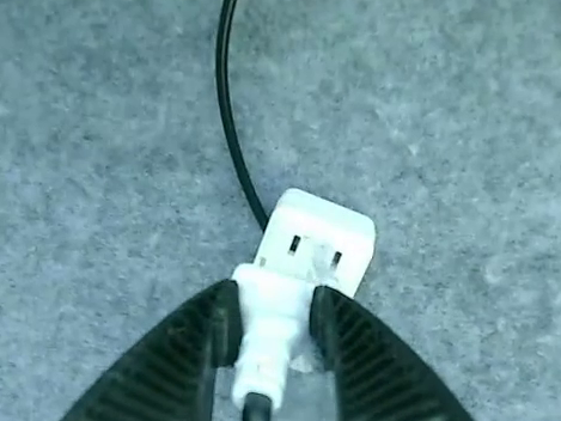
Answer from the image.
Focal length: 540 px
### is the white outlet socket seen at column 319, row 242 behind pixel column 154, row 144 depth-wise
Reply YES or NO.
NO.

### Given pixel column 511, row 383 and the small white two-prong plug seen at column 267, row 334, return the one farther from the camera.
Pixel column 511, row 383.

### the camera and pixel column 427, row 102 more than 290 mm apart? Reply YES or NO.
NO.

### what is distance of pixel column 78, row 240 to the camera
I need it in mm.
About 188 mm.

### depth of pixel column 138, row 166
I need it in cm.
About 18 cm.

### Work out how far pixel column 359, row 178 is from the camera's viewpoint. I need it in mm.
About 161 mm.

